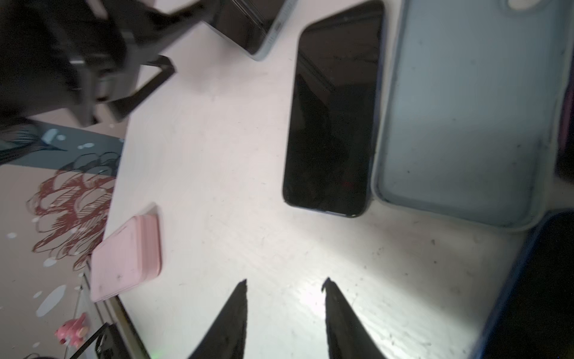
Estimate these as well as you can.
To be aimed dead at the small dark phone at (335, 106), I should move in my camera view up.
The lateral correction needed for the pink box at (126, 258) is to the left.
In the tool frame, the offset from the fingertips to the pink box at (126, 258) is 22.7 cm to the left, 13.6 cm down and 14.4 cm forward.
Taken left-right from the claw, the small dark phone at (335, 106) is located 3.7 cm to the right.
